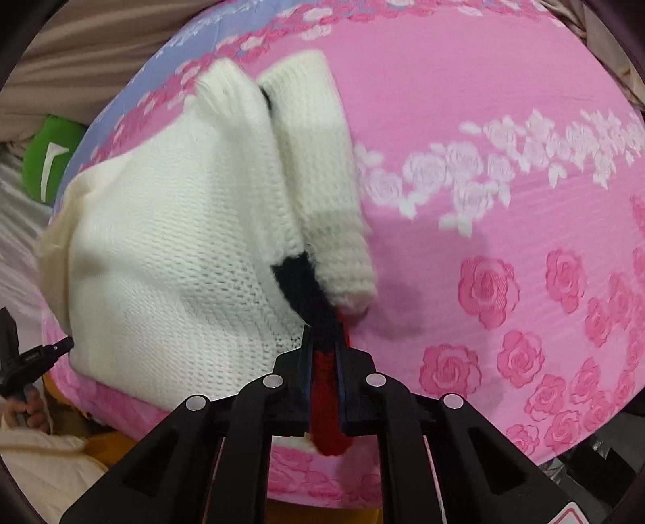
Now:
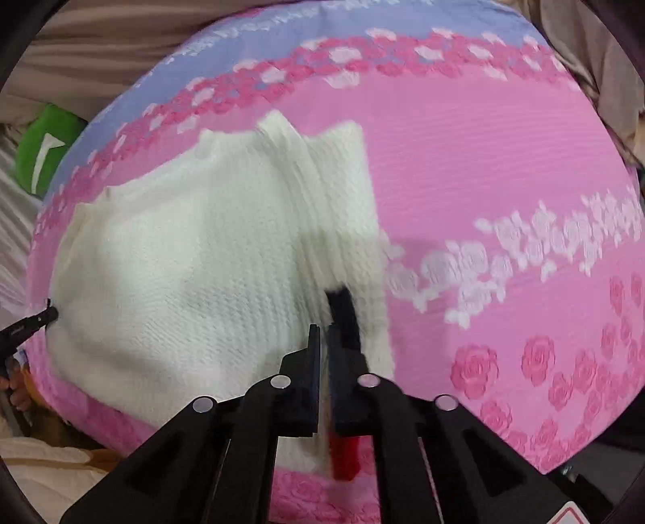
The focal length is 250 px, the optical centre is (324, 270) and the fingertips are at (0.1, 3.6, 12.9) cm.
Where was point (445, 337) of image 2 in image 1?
[443, 247]
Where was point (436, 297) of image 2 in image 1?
[426, 200]
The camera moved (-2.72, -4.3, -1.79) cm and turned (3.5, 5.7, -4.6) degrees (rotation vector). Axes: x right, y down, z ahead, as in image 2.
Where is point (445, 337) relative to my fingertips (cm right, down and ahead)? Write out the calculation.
In image 1: (443, 247)
Lens distortion: too large to triangulate
Depth by eye ≈ 14.2 cm
Right of the camera ≈ 7.8 cm
Down from the camera ≈ 4.3 cm
From the fingertips = (right, down, depth) - fingertips = (7.8, 4.3, 14.2) - (0.1, 3.6, 12.9) = (7.7, 0.7, 1.3) cm
Between the fingers? no
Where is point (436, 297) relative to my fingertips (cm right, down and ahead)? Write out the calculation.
In image 1: (426, 200)
Lens distortion: too large to triangulate
Depth by eye ≈ 14.8 cm
Right of the camera ≈ 7.2 cm
Down from the camera ≈ 1.7 cm
From the fingertips = (right, down, depth) - fingertips = (7.2, 1.7, 14.8) - (0.1, 3.6, 12.9) = (7.1, -1.9, 1.9) cm
Between the fingers? no
